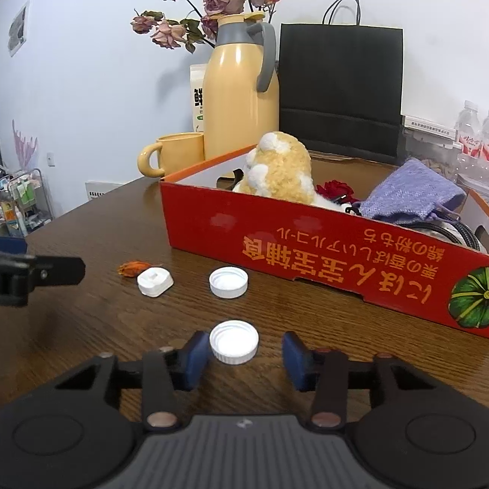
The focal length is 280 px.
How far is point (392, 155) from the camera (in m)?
0.44
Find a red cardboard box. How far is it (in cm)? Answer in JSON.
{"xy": [339, 259], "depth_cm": 19.7}
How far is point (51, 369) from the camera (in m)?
0.15
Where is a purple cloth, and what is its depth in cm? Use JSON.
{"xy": [410, 195], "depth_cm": 19.4}
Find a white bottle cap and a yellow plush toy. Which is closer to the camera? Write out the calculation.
White bottle cap: pixel (233, 340), depth ≈ 16.8 cm
Yellow plush toy: pixel (282, 169), depth ≈ 20.6 cm
Compare the depths: 16.8 < 20.6
Answer: white bottle cap
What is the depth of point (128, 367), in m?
0.09
